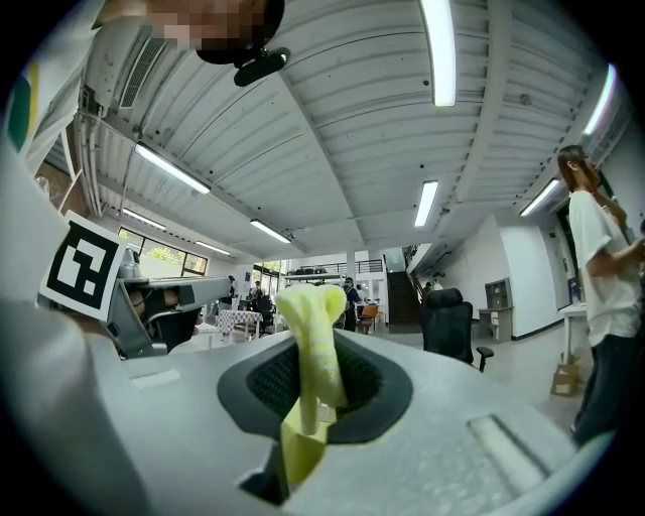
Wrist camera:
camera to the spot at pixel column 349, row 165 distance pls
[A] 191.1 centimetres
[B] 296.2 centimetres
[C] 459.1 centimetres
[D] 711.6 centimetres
A
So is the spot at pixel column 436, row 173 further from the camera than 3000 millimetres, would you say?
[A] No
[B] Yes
A
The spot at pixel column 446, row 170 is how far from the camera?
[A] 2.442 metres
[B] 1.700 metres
B
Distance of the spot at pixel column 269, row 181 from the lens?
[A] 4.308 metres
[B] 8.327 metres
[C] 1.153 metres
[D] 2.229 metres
D
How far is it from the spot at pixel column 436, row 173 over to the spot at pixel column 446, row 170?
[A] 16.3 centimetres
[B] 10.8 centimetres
A
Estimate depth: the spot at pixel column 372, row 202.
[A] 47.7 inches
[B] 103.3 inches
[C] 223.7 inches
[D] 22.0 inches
B
